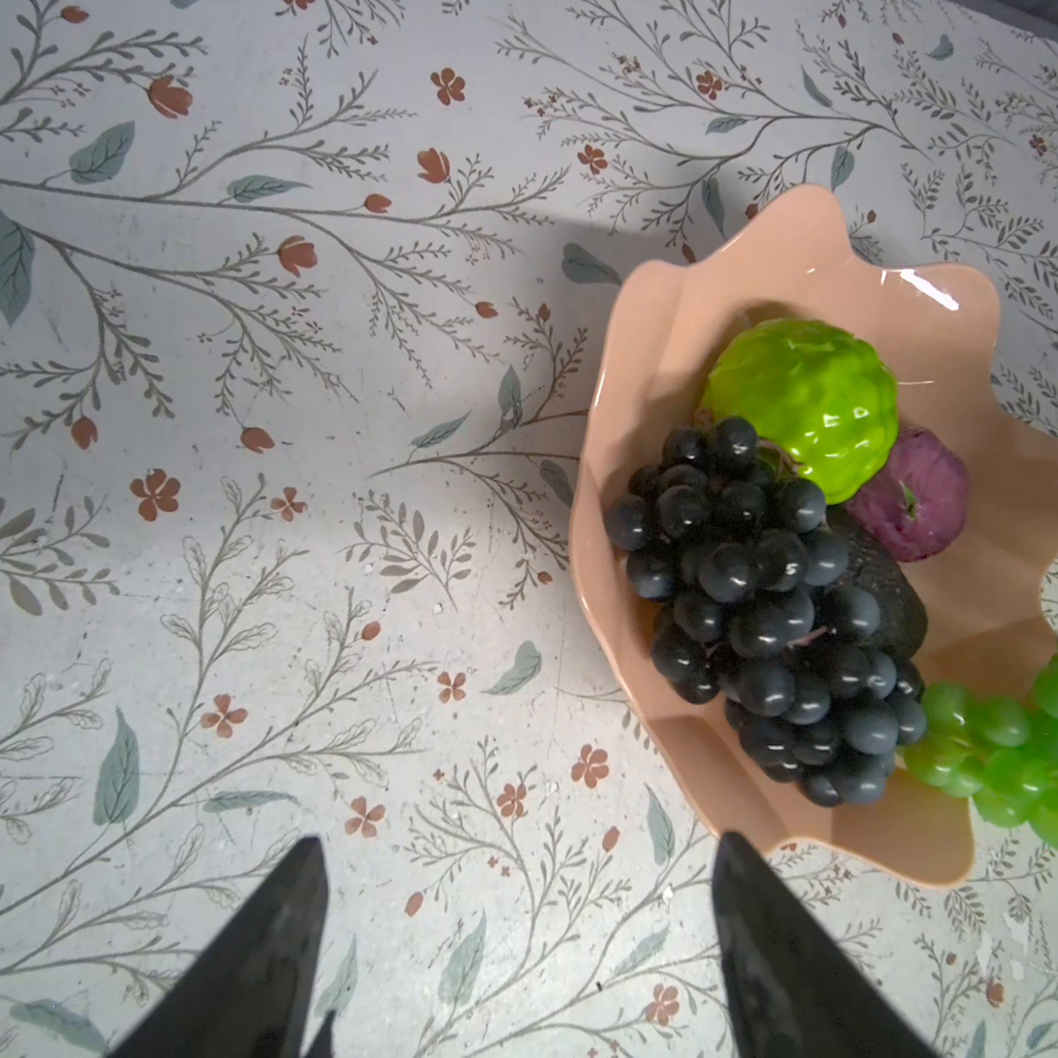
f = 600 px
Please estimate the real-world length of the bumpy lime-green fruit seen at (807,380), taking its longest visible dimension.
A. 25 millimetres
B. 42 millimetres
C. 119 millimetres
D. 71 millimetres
D
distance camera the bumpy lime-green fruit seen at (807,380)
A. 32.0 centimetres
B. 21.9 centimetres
B
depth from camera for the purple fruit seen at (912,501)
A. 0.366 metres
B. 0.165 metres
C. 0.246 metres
C
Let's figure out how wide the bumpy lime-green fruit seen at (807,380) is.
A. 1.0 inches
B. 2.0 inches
B
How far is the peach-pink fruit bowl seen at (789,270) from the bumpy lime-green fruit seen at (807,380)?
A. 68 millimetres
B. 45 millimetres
A
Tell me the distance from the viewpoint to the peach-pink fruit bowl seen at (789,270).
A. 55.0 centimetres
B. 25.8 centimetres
B
